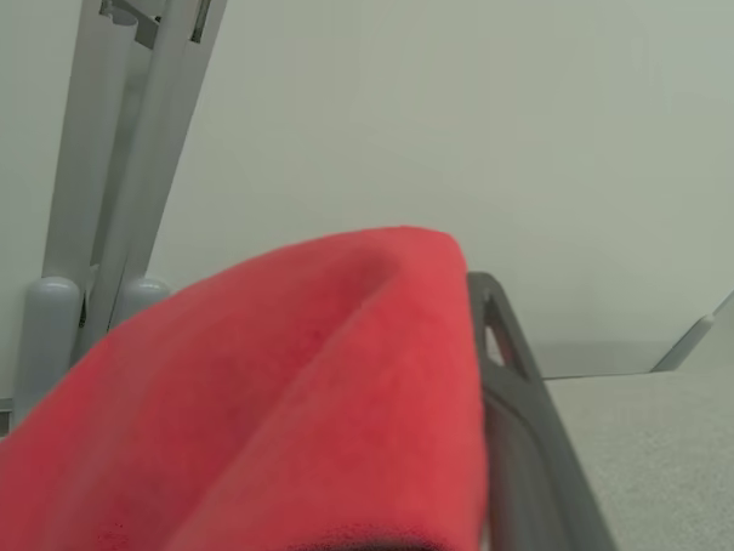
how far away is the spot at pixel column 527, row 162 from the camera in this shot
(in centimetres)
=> Looks like 62 cm.
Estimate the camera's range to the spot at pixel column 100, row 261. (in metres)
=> Around 0.54 m.
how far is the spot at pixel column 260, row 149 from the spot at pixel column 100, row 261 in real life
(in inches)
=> Approximately 7 in.
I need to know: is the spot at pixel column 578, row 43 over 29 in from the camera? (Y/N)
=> N
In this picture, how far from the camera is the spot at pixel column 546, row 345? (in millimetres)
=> It's roughly 904 mm from the lens.
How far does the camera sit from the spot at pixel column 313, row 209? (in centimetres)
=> Depth: 58 cm.
